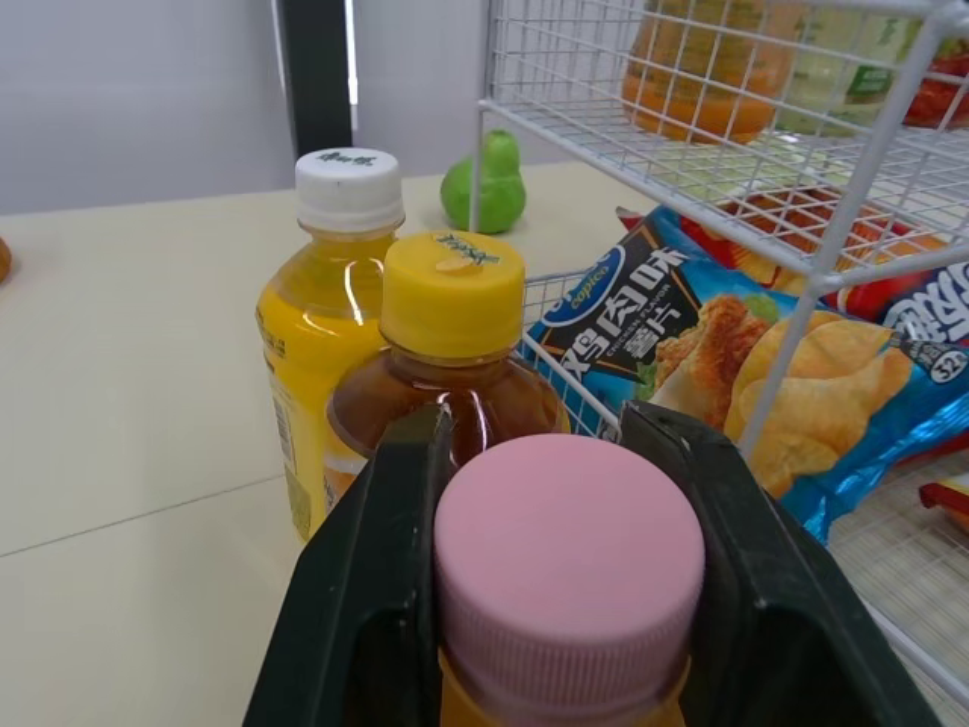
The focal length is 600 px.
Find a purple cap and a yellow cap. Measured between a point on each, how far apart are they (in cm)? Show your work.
Purple cap: pixel (570, 544), depth ≈ 6.5 cm
Yellow cap: pixel (451, 283), depth ≈ 11.2 cm
Offset in the image plane ≈ 3.8 cm
Depth offset = 11.2 - 6.5 = 4.7 cm
Straight-line distance = √(offset in the image plane² + depth offset²) = √(3.8² + 4.7²) = 6.0 cm
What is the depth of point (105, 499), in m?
0.268
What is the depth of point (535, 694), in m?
0.061
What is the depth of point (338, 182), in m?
0.159
